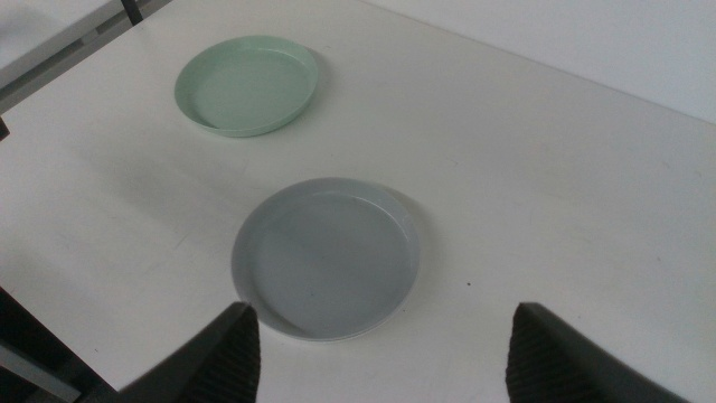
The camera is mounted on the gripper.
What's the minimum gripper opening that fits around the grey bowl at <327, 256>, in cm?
I'd put it at 18.2 cm.
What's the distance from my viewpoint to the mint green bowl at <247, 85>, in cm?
I'd say 66.9 cm.
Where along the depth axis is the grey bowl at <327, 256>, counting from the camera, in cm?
Looks like 50.4 cm.
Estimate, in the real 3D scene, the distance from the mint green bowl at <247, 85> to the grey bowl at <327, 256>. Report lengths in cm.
Looks like 28.9 cm.
